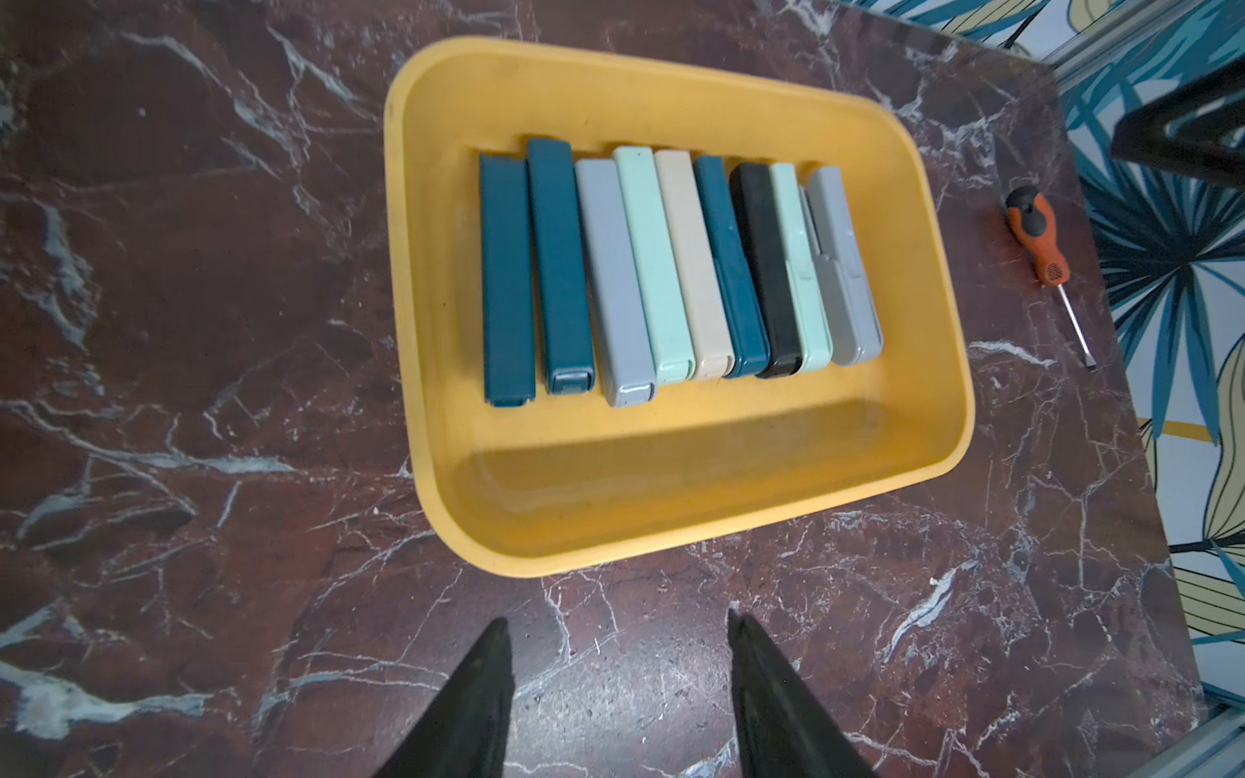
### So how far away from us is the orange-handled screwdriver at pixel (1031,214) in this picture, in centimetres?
Approximately 43.8cm.

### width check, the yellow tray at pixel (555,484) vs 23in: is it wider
No.

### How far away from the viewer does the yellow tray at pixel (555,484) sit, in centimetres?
Approximately 26.4cm.

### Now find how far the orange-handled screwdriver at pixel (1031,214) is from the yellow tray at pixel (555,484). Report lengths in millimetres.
Approximately 533mm.

